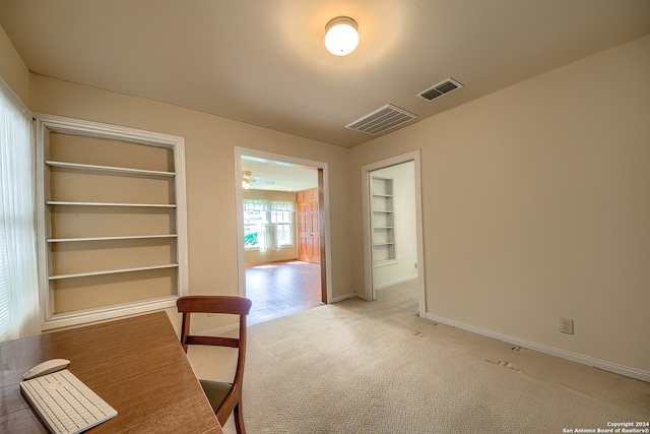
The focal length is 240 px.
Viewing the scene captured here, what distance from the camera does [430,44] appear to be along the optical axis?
1754 mm

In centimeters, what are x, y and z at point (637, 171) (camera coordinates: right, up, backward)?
(227, 33, -177)

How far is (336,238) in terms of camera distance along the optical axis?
152 inches

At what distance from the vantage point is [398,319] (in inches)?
119

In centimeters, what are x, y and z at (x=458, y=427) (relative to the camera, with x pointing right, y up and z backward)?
(78, -123, -142)

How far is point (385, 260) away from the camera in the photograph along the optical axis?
4.70 meters

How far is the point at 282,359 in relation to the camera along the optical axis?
2.19 meters

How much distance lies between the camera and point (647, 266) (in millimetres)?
1736

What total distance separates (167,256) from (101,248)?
0.53m

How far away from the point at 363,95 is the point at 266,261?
6.74 m

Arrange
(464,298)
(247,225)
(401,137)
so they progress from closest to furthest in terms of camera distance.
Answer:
(464,298) < (401,137) < (247,225)

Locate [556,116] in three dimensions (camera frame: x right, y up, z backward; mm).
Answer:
(1993, 867, -2094)

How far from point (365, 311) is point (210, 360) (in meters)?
1.95

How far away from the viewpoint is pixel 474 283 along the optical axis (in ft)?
8.64

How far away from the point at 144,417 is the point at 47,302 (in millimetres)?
2177

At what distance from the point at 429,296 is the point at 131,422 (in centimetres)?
304

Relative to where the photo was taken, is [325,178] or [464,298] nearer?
[464,298]

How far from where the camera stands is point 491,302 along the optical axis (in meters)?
2.51

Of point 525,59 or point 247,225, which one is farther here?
point 247,225

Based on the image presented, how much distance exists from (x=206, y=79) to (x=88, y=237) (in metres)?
1.77

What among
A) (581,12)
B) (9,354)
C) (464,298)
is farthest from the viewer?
(464,298)

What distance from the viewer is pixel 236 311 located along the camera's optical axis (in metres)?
1.27

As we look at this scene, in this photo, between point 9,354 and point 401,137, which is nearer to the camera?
point 9,354
